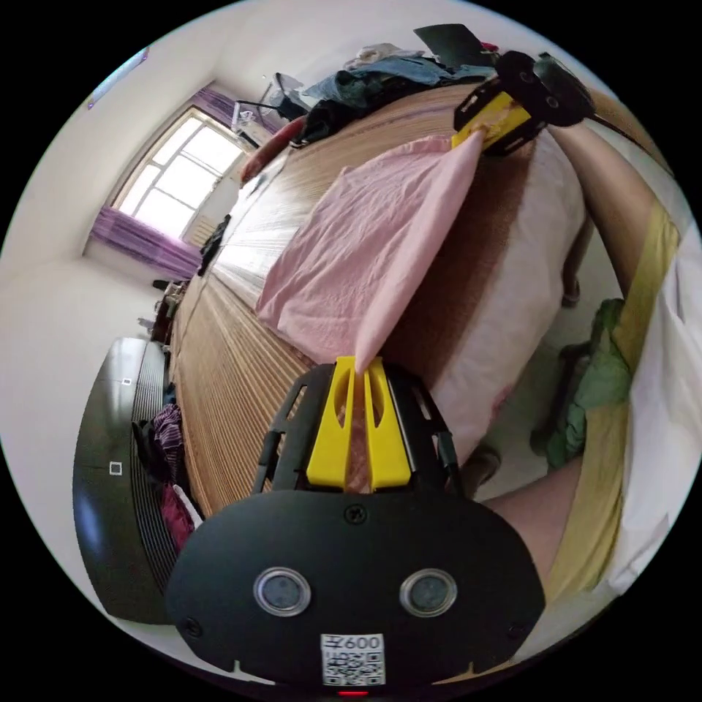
[INFO] camera-to-spot at pixel x=240, y=240 distance: 898 millimetres
[INFO] camera depth of the spot at pixel x=201, y=200: 2933 millimetres
[INFO] nearest to cam (the spot at pixel x=396, y=224|the spot at pixel x=492, y=278): the spot at pixel x=492, y=278
